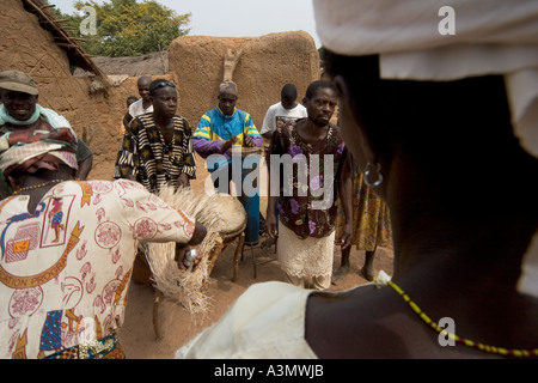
the white fabric garment seen at column 257, row 327 observed depth = 0.78 m
depth reading for the thatch bundle seen at column 166, row 251 = 2.18 m
the man wearing hat seen at column 225, row 129 camera depth = 2.76 m
measured distance the point at column 75, row 314 to the white fabric garment seen at column 257, row 327 = 0.70 m
the point at column 75, row 314 z-depth = 1.23 m
camera proximity the point at column 46, row 175 vs the point at column 362, row 80 = the point at column 362, row 80
